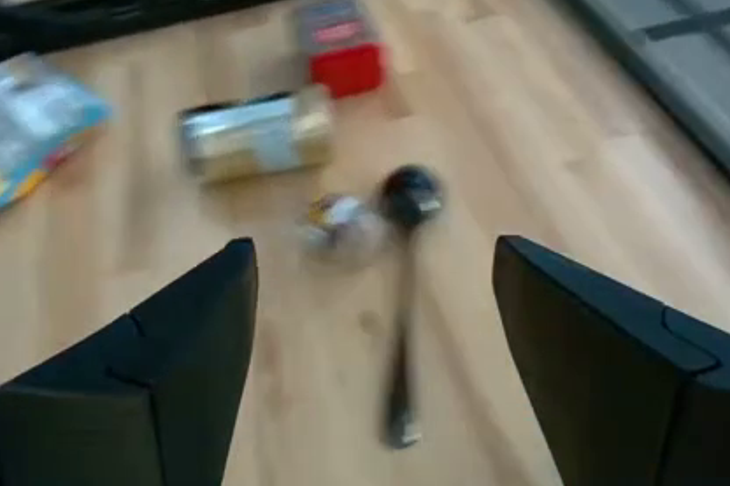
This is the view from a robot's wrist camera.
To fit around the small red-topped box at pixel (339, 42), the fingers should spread 6cm.
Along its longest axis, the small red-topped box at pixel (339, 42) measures 9cm.
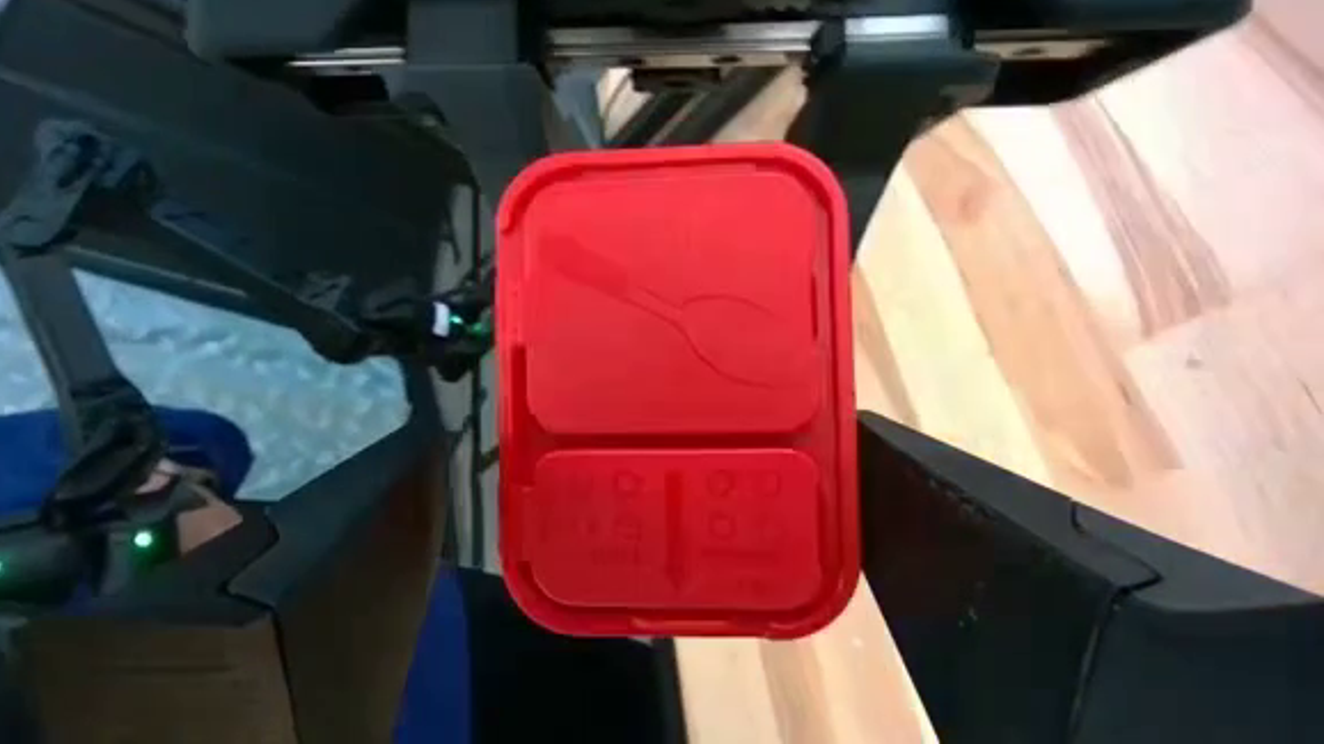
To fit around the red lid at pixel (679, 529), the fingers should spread 4cm.
